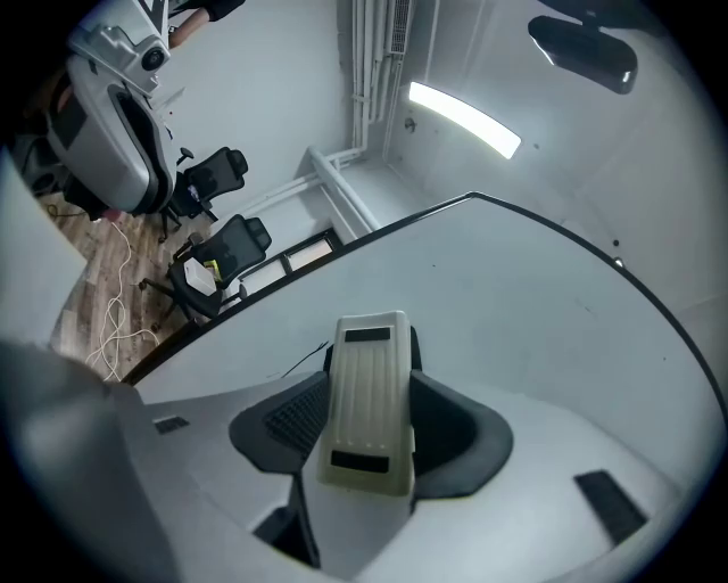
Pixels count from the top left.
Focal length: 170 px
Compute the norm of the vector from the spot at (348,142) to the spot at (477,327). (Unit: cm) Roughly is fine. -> Around 320 centimetres, point to point.
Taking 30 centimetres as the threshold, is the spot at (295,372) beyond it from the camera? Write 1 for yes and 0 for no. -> 0
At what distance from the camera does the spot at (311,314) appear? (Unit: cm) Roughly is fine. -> I'd say 18 centimetres.
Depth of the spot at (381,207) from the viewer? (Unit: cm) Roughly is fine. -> 218 centimetres or so.
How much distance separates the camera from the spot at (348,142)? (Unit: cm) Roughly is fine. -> The spot at (348,142) sits about 224 centimetres away.
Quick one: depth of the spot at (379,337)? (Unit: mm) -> Roughly 104 millimetres from the viewpoint.
